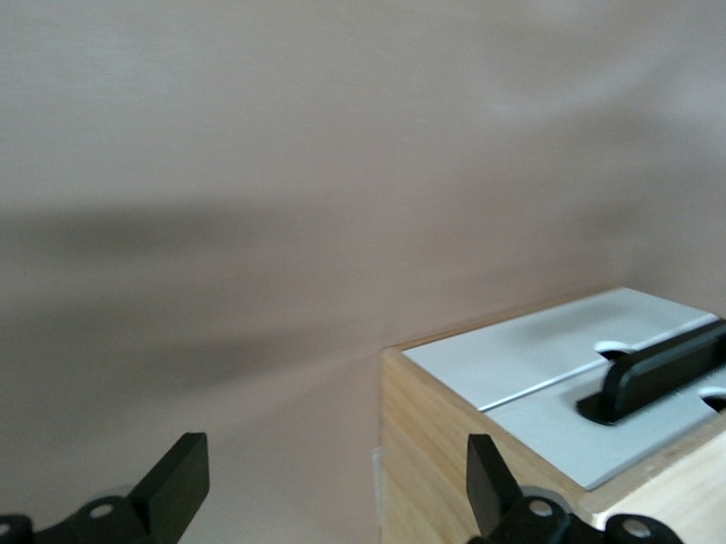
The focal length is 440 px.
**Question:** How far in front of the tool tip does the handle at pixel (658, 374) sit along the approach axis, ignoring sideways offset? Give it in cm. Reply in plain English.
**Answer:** Still 13.0 cm.

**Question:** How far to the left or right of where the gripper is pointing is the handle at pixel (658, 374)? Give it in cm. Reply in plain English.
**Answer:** From here, 20.7 cm right.

